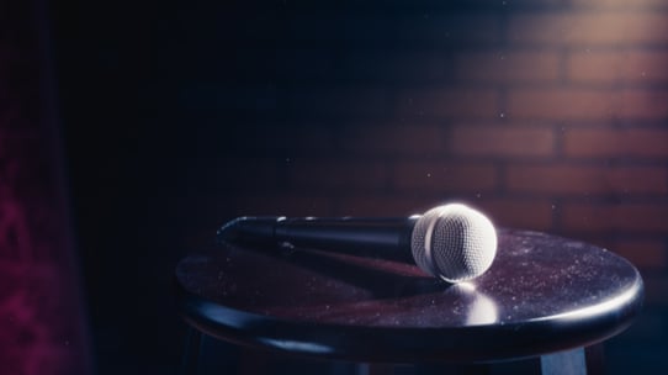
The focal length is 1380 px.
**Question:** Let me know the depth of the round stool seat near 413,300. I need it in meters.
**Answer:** 0.813 meters.

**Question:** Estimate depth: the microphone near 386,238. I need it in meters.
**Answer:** 0.885 meters.

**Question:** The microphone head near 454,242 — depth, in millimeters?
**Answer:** 828 millimeters.

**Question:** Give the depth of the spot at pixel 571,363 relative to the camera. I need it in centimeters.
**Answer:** 85.2 centimeters.

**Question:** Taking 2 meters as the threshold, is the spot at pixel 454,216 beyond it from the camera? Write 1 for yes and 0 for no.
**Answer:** 0

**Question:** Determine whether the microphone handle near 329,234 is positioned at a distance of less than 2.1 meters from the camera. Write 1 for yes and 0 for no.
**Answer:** 1

